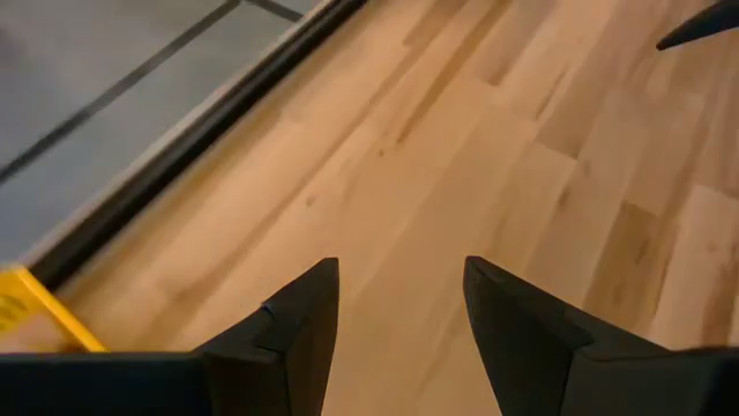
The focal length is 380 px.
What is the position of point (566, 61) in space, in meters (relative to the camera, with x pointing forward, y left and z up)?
(0.375, -0.196, 0.151)

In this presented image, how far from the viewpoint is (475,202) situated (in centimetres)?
29.6

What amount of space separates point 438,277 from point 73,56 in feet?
6.922

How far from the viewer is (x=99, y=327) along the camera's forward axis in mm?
250

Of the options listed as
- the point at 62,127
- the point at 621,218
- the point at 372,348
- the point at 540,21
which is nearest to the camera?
the point at 372,348

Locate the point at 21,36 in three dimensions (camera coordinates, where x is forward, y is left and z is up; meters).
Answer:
(1.722, 1.626, 0.812)

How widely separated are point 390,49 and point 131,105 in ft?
5.037

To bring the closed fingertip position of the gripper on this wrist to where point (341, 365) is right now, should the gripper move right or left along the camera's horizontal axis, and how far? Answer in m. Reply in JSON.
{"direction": "left", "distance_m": 0.030}

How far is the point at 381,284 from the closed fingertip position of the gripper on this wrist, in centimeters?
15.7

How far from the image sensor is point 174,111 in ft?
4.922

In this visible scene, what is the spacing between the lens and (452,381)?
0.233 m

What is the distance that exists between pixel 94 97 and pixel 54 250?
1654 mm

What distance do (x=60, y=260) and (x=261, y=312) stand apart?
0.281 m

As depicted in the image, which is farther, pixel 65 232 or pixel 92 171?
pixel 92 171

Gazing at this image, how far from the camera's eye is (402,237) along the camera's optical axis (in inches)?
11.07

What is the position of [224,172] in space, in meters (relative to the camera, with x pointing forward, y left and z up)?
(0.311, 0.123, 0.032)

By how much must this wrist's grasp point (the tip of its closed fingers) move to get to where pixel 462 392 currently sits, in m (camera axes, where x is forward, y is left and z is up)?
(0.120, -0.046, -0.092)

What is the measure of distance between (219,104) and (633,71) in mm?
401

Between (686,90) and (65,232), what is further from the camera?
(686,90)

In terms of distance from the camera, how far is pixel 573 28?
15.77 inches

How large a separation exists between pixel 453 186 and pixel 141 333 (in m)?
0.248

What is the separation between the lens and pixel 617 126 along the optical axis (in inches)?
13.10

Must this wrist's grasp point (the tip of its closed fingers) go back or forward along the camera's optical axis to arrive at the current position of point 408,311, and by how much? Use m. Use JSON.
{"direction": "forward", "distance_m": 0.145}

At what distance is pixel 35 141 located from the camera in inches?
56.09

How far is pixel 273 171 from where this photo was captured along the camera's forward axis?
0.311 metres

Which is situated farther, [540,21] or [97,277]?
[540,21]

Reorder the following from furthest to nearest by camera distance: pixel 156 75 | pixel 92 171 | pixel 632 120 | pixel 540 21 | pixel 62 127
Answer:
pixel 156 75 → pixel 62 127 → pixel 92 171 → pixel 540 21 → pixel 632 120
